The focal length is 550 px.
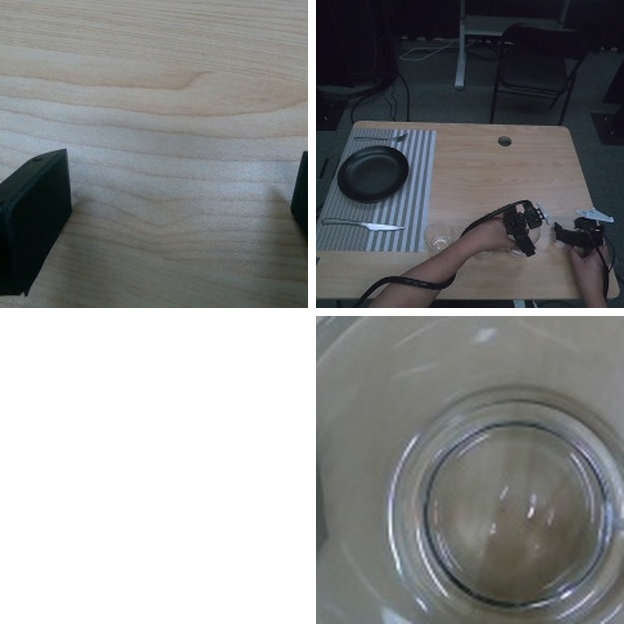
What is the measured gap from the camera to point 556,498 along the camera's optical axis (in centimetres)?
13.4

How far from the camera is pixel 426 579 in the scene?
0.13 metres

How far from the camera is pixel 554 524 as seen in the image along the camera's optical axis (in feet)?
0.43

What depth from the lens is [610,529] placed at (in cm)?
13.0

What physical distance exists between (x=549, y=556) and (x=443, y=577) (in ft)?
0.08

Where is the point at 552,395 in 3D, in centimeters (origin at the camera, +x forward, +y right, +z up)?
(13.2, 2.0, 1.8)

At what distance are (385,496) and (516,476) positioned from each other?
3.2 centimetres

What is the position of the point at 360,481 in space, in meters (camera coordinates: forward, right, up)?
(0.126, -0.025, -0.002)

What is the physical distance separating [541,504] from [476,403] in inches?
1.15

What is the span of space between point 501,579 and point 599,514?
0.03 m

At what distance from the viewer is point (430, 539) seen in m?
0.13

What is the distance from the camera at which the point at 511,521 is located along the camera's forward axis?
134 mm

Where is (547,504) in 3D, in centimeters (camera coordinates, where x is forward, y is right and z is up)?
(13.4, 1.9, -0.8)

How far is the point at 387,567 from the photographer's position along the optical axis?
0.13 meters

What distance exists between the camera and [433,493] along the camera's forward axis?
13.6 centimetres

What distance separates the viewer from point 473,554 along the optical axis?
0.13 meters
